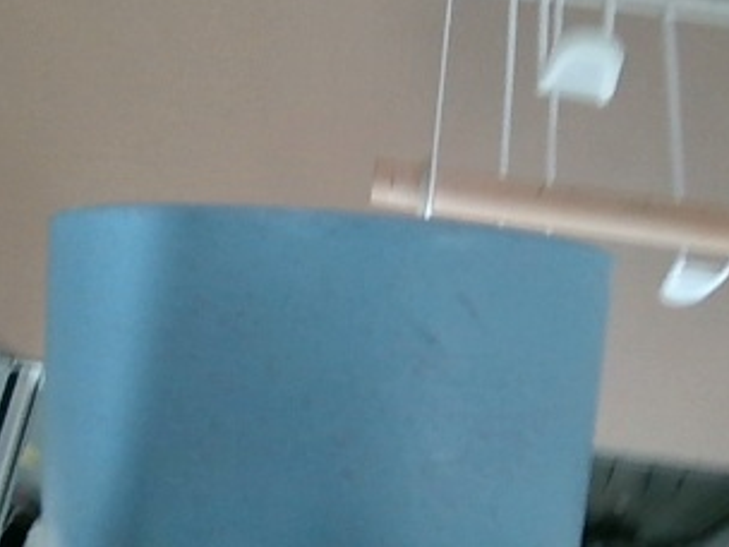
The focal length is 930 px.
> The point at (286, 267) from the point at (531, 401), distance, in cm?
3.2cm
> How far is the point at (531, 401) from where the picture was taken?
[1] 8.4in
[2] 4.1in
[2]
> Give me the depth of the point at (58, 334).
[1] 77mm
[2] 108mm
[2]
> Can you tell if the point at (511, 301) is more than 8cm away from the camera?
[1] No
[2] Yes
[2]
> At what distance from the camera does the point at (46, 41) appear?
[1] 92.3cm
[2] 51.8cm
[2]
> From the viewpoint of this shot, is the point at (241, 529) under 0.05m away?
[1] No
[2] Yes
[1]
